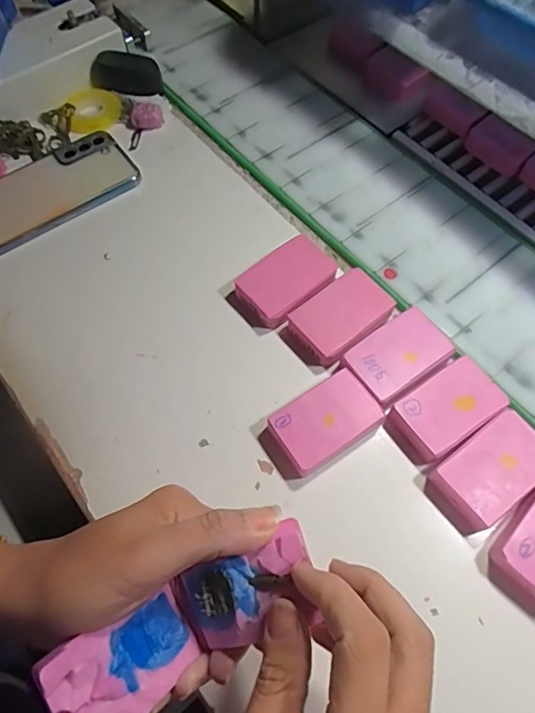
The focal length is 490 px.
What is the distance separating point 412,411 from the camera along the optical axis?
1.048ft

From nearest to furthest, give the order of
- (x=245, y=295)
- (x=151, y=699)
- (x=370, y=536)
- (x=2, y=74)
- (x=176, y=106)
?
(x=151, y=699)
(x=370, y=536)
(x=245, y=295)
(x=2, y=74)
(x=176, y=106)

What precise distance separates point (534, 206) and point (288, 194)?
213 mm

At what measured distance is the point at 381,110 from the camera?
477mm

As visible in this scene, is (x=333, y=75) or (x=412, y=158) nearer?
(x=412, y=158)

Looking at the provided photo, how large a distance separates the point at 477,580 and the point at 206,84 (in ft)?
1.57

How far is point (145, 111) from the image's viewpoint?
444mm

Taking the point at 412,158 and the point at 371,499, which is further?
the point at 412,158

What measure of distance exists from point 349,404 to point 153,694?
0.625 feet

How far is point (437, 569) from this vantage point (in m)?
0.29

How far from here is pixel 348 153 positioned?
436 millimetres

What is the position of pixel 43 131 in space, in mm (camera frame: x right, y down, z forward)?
(-208, -209, 452)

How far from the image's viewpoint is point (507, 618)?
283mm

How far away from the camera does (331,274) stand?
0.37 meters

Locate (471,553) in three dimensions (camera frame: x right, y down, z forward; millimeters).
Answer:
(125, 121, 299)

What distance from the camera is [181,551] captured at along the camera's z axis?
0.680ft

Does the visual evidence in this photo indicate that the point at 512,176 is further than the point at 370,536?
Yes

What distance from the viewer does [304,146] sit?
17.31 inches

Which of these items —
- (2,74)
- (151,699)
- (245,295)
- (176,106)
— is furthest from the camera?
(176,106)

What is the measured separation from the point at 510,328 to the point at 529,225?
116 mm

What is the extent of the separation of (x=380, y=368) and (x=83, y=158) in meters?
0.32

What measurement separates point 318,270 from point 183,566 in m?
0.23

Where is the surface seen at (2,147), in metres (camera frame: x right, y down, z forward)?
(-0.241, -0.190, 0.443)
